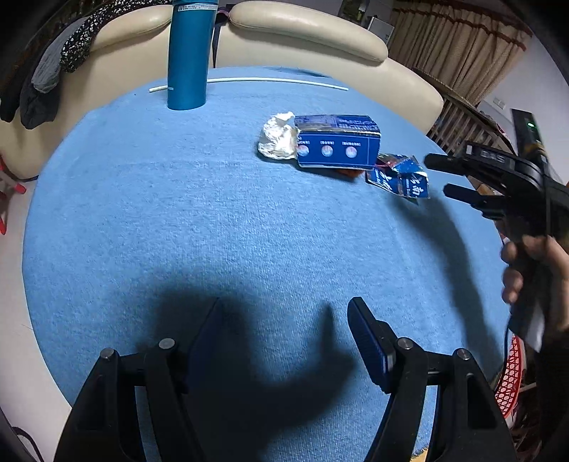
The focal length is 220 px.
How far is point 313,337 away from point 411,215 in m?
0.187

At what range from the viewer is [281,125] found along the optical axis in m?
0.186

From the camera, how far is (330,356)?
0.392 feet

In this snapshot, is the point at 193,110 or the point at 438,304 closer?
the point at 438,304

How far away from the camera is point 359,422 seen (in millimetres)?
96

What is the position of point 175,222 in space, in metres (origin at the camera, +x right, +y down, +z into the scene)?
(-0.079, -0.016, 0.146)

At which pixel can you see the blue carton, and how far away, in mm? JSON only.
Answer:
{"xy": [337, 142], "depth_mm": 183}

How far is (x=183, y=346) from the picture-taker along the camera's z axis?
0.071 meters

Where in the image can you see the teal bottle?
(189, 53)

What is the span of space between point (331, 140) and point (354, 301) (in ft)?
0.481

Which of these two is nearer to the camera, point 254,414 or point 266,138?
point 254,414

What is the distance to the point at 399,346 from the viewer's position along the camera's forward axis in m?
0.071

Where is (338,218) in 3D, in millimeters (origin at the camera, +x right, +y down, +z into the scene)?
(47, -22, 187)

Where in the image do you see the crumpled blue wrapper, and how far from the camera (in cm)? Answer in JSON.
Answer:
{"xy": [399, 178], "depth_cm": 22.5}

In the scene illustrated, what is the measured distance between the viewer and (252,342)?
0.378 ft

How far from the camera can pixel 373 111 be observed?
452 millimetres

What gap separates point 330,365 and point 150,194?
7.26 inches

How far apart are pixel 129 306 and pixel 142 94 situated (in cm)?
39.5

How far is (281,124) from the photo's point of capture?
0.185m

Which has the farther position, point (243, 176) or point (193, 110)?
point (193, 110)
